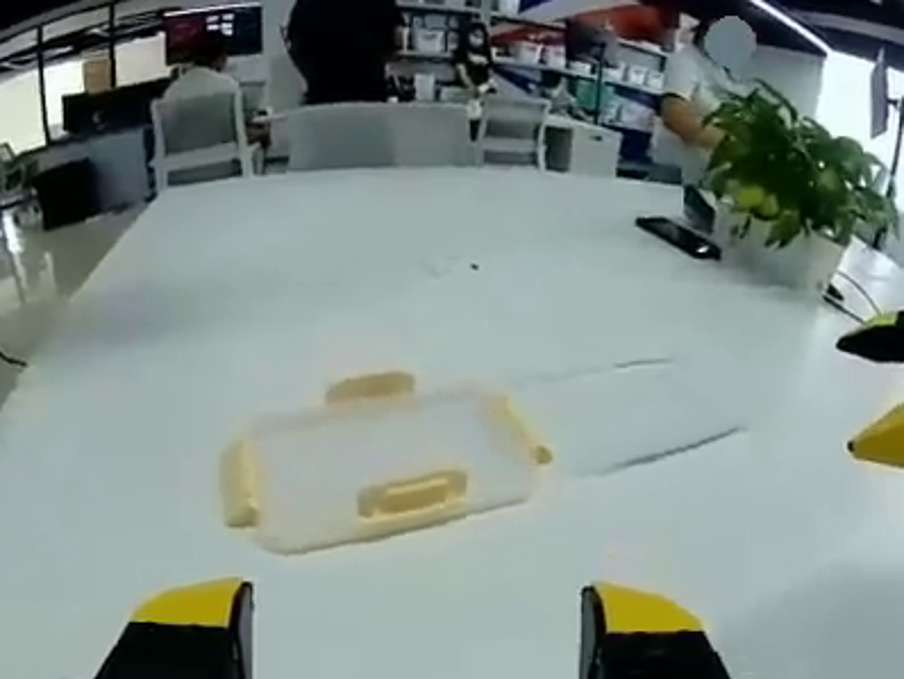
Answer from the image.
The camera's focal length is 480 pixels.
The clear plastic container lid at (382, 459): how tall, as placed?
The clear plastic container lid at (382, 459) stands 0.034 meters high.

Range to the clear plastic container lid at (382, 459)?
Looking through the camera, the clear plastic container lid at (382, 459) is about 0.300 meters away.

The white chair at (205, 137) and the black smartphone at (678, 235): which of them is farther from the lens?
Comparing how far the white chair at (205, 137) and the black smartphone at (678, 235) are from the camera, the farther is the white chair.

